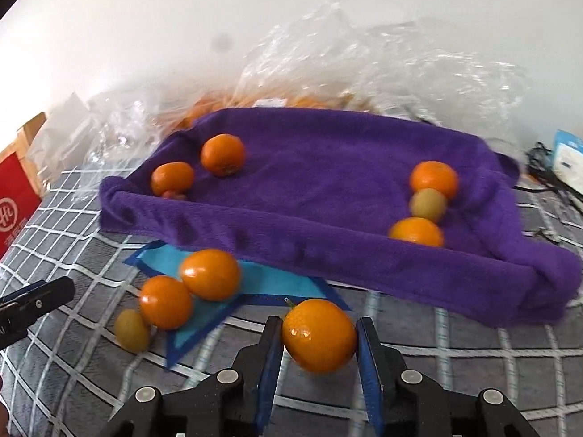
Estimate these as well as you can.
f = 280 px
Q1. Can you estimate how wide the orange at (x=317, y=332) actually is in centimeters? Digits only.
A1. 2.7

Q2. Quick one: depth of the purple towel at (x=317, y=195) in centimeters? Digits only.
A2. 22.2

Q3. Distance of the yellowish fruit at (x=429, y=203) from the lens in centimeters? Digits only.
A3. 18.3

